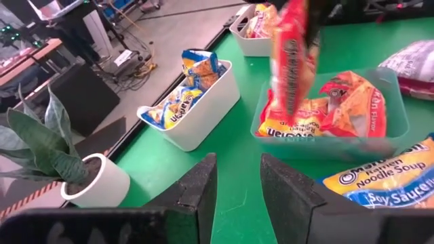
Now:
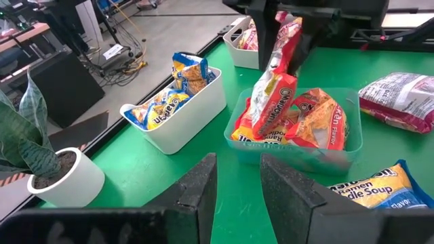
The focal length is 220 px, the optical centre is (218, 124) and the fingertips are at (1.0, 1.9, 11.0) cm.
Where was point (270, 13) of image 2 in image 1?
out of view
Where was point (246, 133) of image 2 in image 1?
[274, 125]
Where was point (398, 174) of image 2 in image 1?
[430, 148]
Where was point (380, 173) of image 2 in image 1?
[410, 149]
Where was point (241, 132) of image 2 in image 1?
[268, 125]
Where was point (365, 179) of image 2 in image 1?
[394, 157]
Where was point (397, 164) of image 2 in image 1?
[428, 138]
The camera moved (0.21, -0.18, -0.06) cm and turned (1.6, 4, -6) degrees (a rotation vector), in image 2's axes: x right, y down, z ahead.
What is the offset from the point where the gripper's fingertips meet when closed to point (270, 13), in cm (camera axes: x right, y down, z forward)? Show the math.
Same point in image 1: out of view, so can't triangulate
Depth by eye ~ 28.0 cm
Right of the camera = (x - centre x) * depth / focal length = (270 - 218) * 28.0 / 220 = 6.6 cm
Down from the camera = (y - centre y) * depth / focal length = (13 - 124) * 28.0 / 220 = -14.1 cm
Offset = (right, down, depth) - fingertips = (6.6, -14.1, 28.0) - (1.0, 1.9, 11.0) = (5.6, -16.0, 17.0) cm
Between the fingers? no
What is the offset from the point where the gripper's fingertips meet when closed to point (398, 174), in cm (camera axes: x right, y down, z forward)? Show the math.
Same point in image 1: (430, 148)
Lens distortion: small
Corrected for the turn = (430, 148) rotated by (-1.6, -4, 6) degrees = (399, 173)
Disparity in x = 399 - 398 = 1 px, too small to triangulate
Depth by eye ~ 25.7 cm
Right of the camera ~ 21.3 cm
Down from the camera ~ 6.0 cm
Offset = (right, down, depth) - fingertips = (21.3, 6.0, 25.7) - (1.0, 1.9, 11.0) = (20.3, 4.1, 14.7) cm
Between the fingers? no
